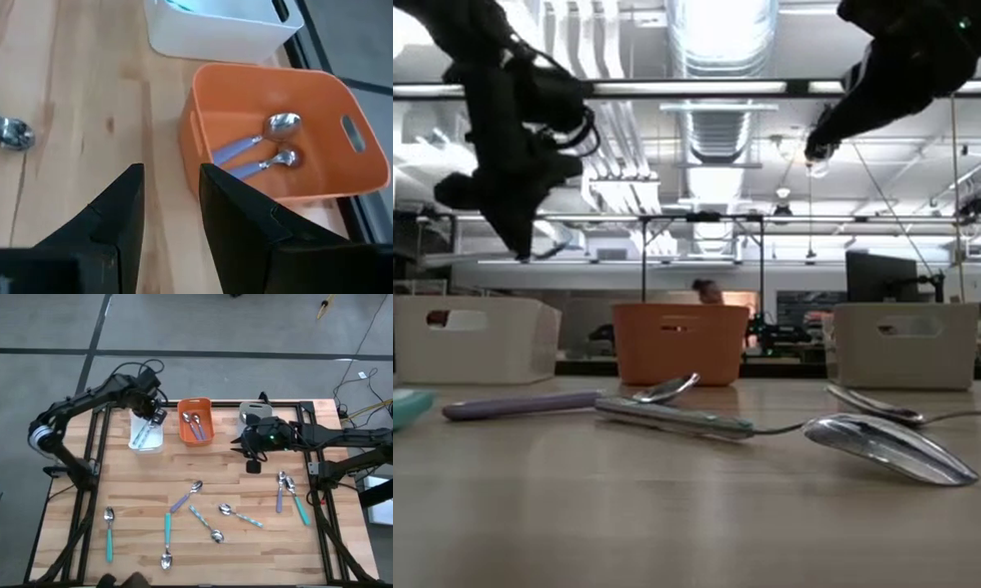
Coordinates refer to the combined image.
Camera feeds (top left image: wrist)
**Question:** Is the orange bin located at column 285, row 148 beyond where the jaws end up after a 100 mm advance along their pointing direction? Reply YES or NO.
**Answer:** YES

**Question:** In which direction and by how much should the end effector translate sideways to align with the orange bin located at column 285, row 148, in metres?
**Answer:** 0.154 m to the right

